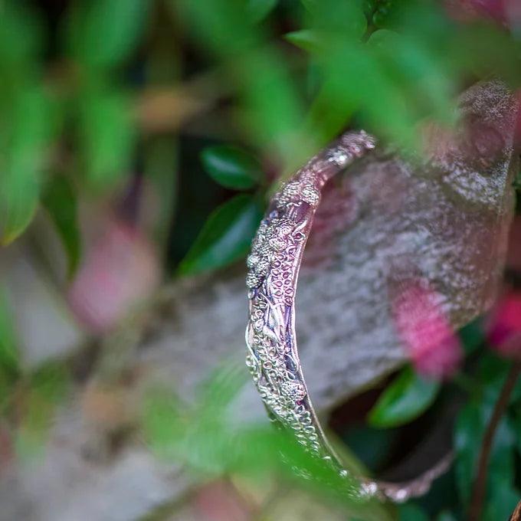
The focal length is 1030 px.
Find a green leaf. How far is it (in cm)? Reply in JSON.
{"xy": [473, 449], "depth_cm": 21.8}
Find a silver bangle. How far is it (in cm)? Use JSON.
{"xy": [280, 312], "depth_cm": 16.3}
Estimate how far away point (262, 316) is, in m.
0.163
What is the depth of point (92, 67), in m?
0.183
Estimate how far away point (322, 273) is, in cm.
20.3
